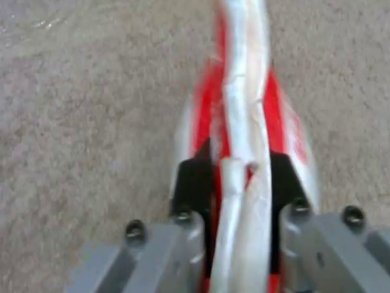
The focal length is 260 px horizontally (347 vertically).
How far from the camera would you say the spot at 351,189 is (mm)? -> 161
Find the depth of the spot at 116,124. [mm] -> 184
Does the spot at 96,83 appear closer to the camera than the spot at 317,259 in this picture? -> no
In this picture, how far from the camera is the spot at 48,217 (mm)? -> 162
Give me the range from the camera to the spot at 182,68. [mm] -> 201
